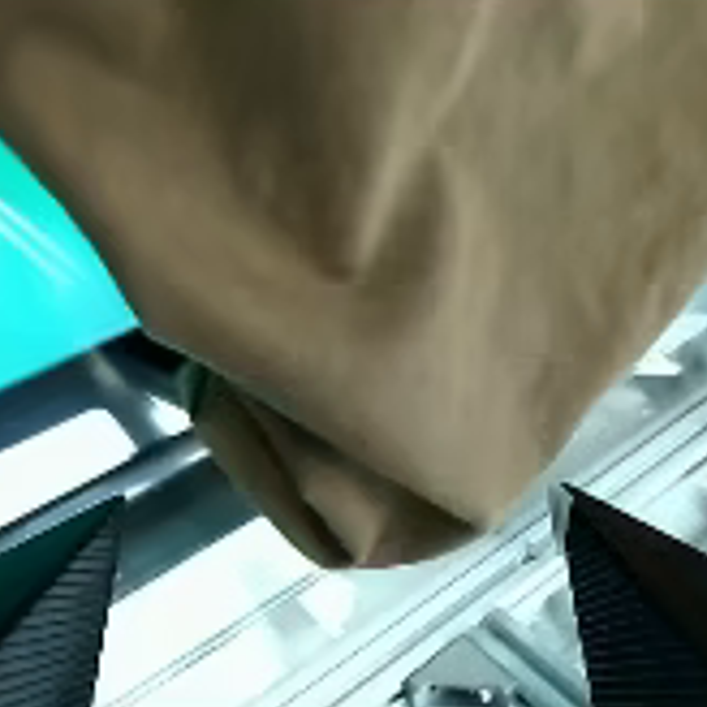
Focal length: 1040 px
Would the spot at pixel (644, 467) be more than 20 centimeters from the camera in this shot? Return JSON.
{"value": true}
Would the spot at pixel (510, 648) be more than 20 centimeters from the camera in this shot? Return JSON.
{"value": true}
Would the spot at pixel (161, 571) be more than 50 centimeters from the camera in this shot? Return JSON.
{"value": false}
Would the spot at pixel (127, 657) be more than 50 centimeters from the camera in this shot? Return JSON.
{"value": false}
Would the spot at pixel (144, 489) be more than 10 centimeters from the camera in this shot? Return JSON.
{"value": true}
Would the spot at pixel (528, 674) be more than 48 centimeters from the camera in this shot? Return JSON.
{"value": false}
